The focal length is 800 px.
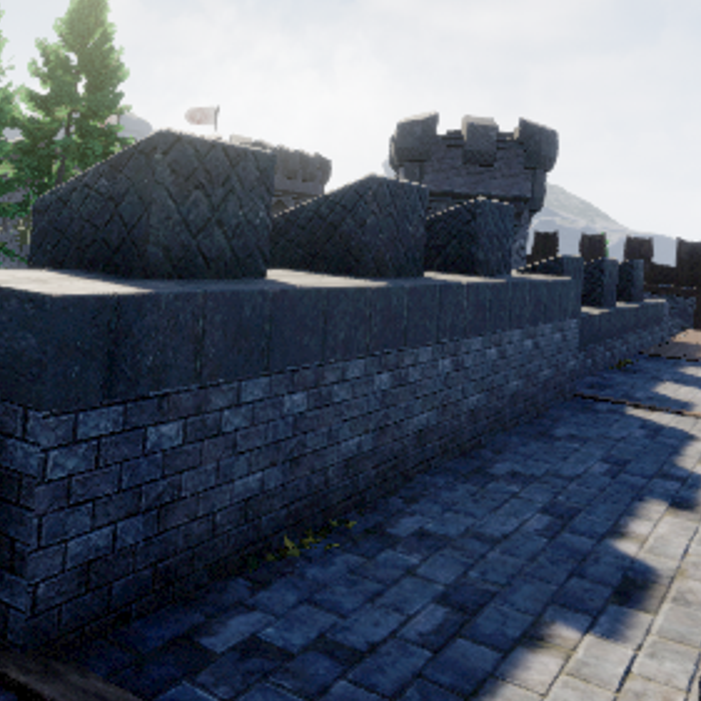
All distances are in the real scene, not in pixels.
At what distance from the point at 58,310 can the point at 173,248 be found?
1.65 meters

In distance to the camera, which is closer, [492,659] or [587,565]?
[492,659]

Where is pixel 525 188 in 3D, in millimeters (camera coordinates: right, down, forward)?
(7566, -7387, 35797)

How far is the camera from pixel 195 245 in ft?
17.6

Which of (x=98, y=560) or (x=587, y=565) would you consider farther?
(x=587, y=565)

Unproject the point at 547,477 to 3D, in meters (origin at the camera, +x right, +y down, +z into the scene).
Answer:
(1.75, 1.07, 8.09)

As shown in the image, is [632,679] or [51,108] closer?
[632,679]

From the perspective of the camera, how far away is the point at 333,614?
15.7ft

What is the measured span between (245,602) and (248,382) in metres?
1.21

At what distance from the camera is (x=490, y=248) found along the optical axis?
10.6 meters

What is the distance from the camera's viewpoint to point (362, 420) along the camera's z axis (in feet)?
21.4

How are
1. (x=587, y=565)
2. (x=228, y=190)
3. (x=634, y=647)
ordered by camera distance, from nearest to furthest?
(x=634, y=647) < (x=228, y=190) < (x=587, y=565)

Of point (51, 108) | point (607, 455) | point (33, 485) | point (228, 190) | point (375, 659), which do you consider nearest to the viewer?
point (33, 485)

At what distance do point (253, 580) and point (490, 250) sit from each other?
21.5ft

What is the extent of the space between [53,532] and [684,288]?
34931 millimetres

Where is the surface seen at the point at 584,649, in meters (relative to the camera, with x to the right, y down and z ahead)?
(1.17, 1.48, 4.79)

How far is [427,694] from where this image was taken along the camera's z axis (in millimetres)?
4152

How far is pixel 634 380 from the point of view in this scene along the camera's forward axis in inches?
577

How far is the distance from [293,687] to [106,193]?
10.1ft

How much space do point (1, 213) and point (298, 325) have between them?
2110 cm

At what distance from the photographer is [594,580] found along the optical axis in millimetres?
5795

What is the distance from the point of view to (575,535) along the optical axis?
21.6ft

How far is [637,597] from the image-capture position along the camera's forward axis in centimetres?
562
